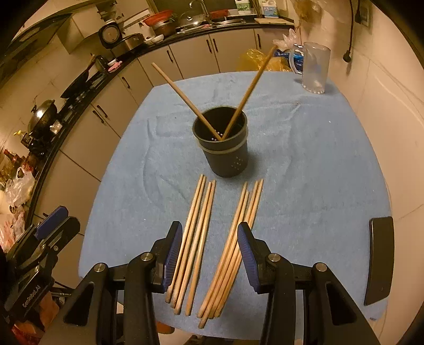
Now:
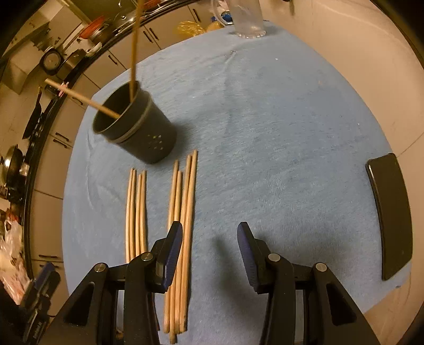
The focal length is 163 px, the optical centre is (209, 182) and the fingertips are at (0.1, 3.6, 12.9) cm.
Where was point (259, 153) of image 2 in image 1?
[305, 196]
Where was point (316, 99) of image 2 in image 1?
[349, 165]
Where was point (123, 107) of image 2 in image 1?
[222, 127]
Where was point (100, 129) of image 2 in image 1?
[202, 137]
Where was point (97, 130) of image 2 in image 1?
[198, 136]
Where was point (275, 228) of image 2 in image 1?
[305, 250]
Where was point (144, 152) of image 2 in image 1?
[222, 167]
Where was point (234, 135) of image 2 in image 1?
[291, 176]
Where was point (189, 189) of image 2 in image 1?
[254, 207]
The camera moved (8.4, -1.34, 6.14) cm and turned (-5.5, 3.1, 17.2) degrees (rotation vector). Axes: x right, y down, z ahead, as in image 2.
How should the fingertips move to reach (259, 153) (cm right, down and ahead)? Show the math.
In image 1: (305, 196)
Lens distortion: too large to triangulate
Estimated depth ≈ 18.2 cm
Right of the camera ≈ 5.9 cm
Down from the camera ≈ -3.4 cm
Offset = (right, down, depth) - fingertips = (5.9, -3.4, 18.2) - (0.1, 3.6, 12.9) = (5.8, -7.0, 5.3) cm
Would closing now pinch that exact spot? no
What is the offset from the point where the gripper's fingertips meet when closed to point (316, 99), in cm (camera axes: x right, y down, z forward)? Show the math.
In image 1: (349, 165)
Lens distortion: too large to triangulate
Estimated depth ≈ 17.8 cm
Right of the camera ≈ 15.7 cm
Down from the camera ≈ -12.2 cm
Offset = (right, down, depth) - fingertips = (15.7, -12.2, 17.8) - (0.1, 3.6, 12.9) = (15.6, -15.8, 4.9) cm
Would closing now pinch that exact spot? no
